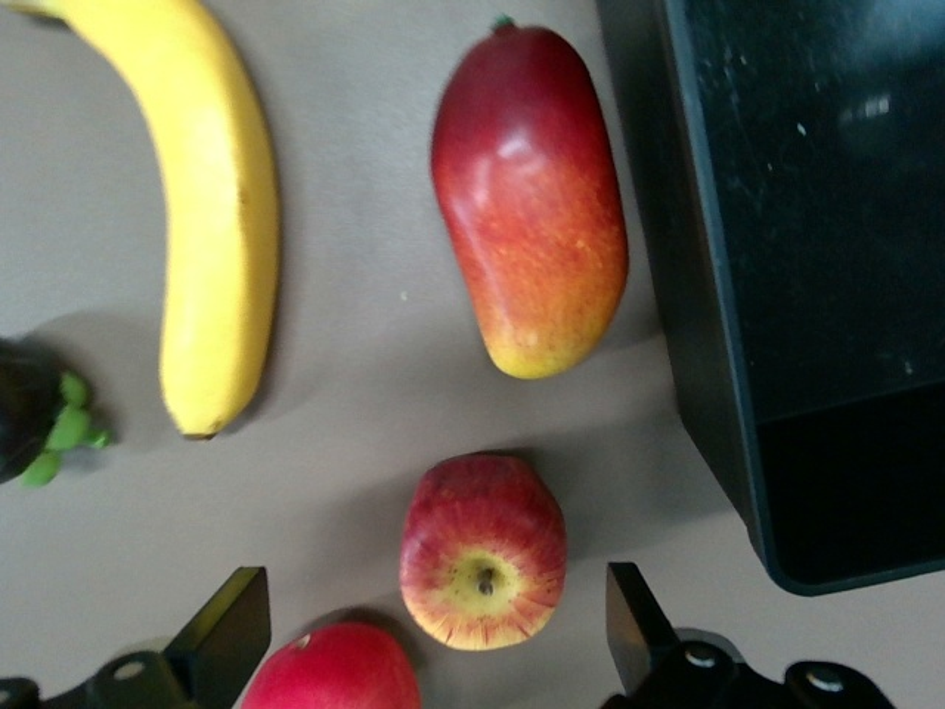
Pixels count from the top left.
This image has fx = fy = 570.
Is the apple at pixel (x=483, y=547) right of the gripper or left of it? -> Right.
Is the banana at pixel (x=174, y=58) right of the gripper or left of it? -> Left.
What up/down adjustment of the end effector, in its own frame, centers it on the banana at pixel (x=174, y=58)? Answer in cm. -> 16.4 centimeters up.
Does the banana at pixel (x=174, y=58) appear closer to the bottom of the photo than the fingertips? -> No.
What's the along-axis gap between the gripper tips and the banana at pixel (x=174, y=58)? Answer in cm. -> 4.7 centimeters.
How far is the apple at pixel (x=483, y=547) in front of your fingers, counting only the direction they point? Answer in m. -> 0.037 meters.
